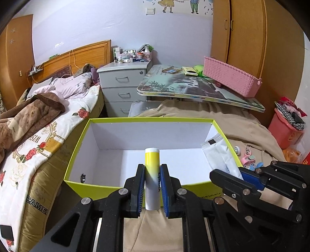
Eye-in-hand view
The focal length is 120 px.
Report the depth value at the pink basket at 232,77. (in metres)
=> 0.422 m
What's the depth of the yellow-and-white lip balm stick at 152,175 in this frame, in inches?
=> 4.4 in
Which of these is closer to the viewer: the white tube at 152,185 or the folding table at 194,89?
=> The white tube
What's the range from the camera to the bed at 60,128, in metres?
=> 0.545 m
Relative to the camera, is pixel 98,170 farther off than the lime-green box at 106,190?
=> Yes
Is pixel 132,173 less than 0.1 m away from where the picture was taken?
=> No
